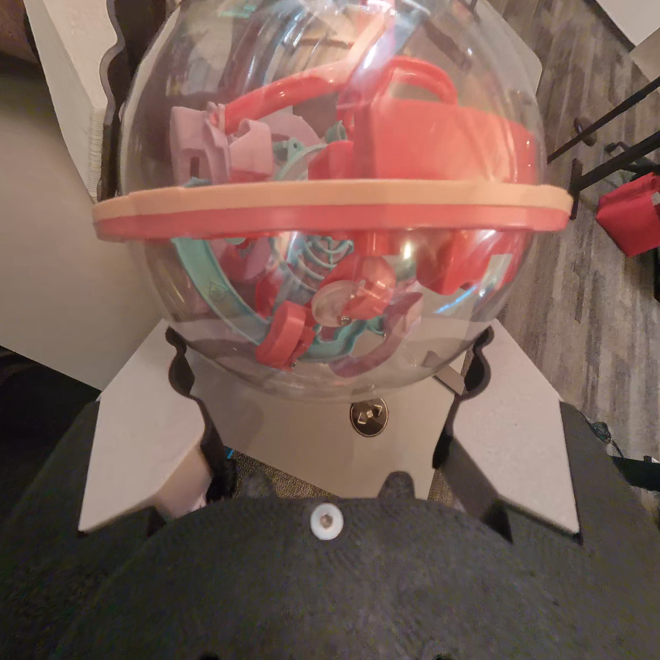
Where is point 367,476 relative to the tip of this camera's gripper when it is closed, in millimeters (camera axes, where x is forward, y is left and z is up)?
(60, -29, -127)

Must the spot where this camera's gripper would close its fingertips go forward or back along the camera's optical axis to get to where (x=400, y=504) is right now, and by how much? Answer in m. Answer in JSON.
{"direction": "back", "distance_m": 0.101}

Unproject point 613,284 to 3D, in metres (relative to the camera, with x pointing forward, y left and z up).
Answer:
(1.856, -1.902, 0.303)

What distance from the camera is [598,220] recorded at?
6.363 feet

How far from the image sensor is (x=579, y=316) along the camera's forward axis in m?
1.624

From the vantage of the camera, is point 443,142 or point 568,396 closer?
point 443,142

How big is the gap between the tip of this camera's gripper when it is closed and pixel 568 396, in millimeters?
1815

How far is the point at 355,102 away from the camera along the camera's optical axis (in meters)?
0.062

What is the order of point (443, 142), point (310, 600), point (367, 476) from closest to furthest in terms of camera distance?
point (310, 600) < point (443, 142) < point (367, 476)

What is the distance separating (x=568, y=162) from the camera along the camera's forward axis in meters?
1.981

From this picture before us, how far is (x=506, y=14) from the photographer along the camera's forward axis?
2079mm

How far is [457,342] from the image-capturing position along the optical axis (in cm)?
8.9

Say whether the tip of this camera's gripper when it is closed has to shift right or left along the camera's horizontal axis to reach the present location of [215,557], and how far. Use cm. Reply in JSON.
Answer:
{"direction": "left", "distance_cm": 1.9}

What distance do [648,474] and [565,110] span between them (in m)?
2.604

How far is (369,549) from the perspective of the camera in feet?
0.151

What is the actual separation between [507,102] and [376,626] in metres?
0.111

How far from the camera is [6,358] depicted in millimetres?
216

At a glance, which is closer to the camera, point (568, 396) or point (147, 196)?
point (147, 196)

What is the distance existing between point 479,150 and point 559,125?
297.2 cm

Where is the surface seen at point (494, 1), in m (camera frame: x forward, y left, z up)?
(2.049, -1.214, 2.433)

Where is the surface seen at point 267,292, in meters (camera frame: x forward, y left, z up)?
(0.071, 0.016, 0.010)

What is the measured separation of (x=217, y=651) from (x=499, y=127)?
0.369 ft

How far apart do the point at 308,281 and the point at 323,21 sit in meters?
0.060

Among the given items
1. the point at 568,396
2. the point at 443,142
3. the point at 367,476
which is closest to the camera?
the point at 443,142

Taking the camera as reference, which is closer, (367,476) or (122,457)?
(122,457)

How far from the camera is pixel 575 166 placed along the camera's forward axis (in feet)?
6.394

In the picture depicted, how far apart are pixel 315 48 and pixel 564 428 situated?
111mm
